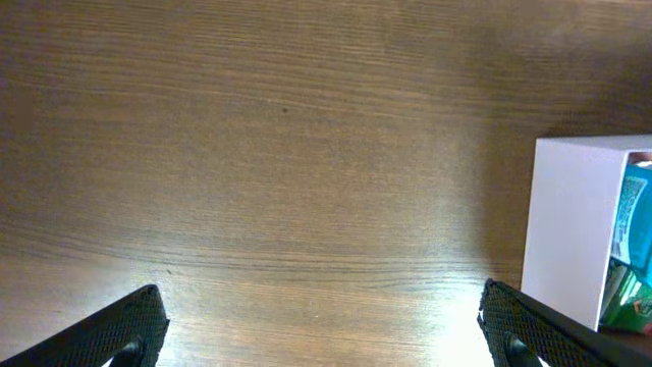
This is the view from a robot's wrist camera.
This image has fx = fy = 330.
[INFO] depth reading for pixel 359,82: 290 millimeters.
[INFO] Euclidean distance the bare table at 255,153 to pixel 360,218: 116 millimeters.
[INFO] camera-to-bare table at 255,153 distance: 305 millimeters.
[INFO] Euclidean distance pixel 144,328 to pixel 524,323: 93 millimeters.
